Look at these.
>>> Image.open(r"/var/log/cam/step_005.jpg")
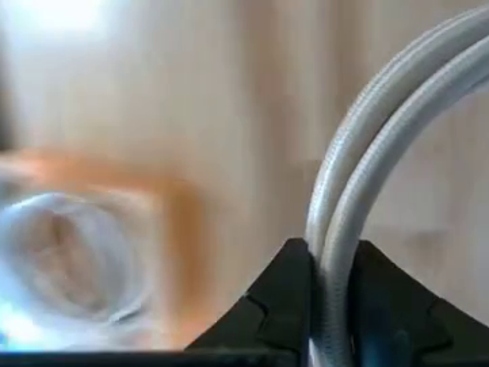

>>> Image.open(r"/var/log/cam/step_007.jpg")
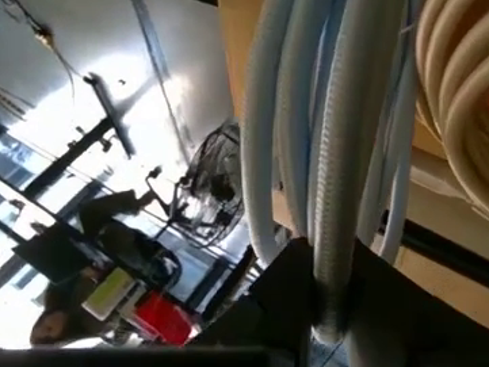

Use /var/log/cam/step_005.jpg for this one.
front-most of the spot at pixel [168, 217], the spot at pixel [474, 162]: The spot at pixel [474, 162]
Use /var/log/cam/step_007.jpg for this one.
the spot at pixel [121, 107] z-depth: 2.798 m
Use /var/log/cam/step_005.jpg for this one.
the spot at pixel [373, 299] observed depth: 0.076 m
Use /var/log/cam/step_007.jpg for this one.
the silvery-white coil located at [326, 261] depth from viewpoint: 0.084 m
